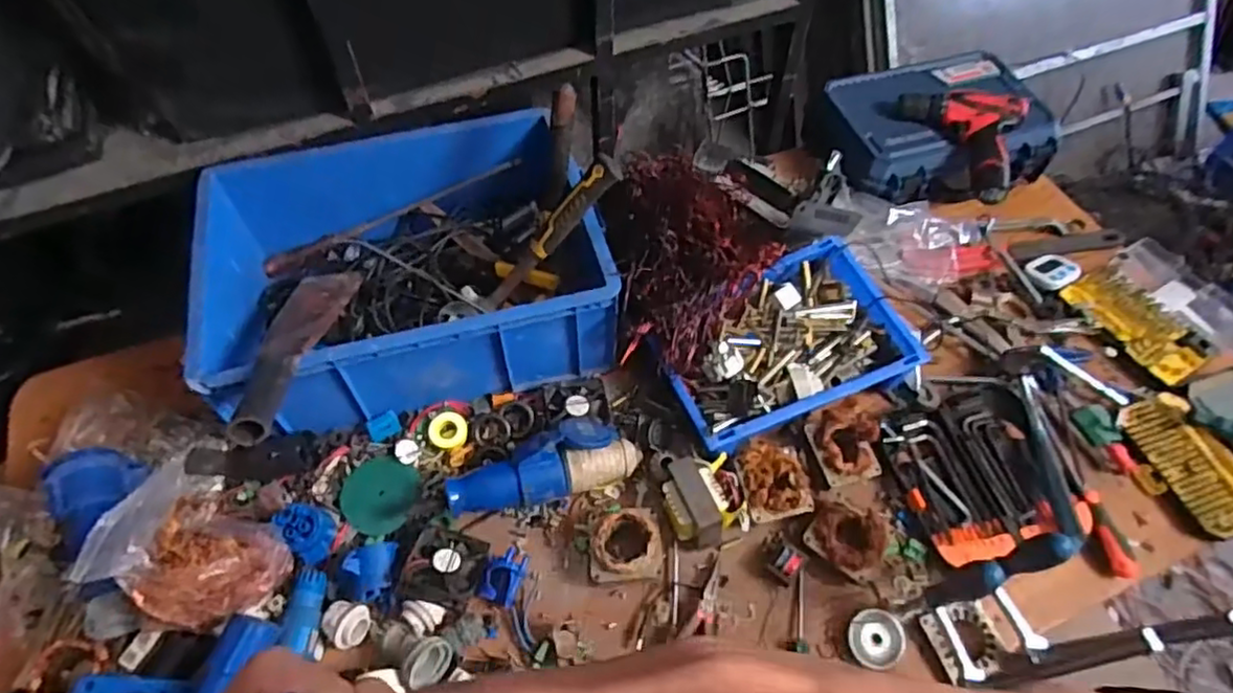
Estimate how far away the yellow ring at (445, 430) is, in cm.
87.9
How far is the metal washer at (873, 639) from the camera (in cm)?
75.9
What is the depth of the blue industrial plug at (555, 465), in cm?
82.8
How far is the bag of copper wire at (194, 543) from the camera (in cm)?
69.0
